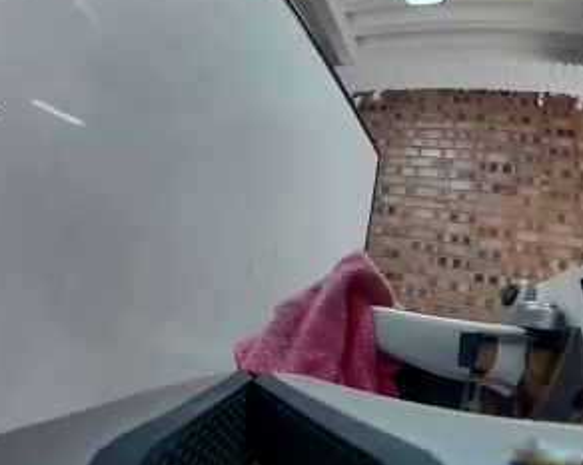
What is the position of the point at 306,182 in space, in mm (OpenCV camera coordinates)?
(36, -118, 710)

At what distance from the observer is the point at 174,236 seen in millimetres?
401

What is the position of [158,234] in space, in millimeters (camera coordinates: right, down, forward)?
(-174, 3, 379)

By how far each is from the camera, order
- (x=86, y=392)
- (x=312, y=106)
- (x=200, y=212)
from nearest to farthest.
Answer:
(x=86, y=392)
(x=200, y=212)
(x=312, y=106)

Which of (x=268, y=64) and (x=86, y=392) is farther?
(x=268, y=64)

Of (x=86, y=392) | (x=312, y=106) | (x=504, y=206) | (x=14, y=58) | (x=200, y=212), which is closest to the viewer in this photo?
(x=14, y=58)

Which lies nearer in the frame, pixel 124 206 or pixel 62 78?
pixel 62 78

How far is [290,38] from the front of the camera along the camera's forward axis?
60.2cm

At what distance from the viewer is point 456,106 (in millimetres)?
1687

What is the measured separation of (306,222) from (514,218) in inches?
55.70

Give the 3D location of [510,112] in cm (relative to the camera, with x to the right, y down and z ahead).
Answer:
(133.5, -71.6, 155.0)

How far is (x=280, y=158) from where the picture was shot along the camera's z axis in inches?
23.85

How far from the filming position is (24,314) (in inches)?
9.52

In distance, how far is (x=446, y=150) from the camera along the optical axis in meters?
1.68

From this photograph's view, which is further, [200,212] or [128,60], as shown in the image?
[200,212]

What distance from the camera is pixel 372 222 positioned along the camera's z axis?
1790 mm

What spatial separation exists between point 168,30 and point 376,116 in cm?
177.0

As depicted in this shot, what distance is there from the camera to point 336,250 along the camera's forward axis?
3.069 ft

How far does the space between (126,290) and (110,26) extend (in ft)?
1.04

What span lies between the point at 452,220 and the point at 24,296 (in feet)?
5.95

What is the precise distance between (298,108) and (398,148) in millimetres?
1340

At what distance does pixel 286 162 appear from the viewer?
62.9cm

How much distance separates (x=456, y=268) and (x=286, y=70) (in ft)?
4.74
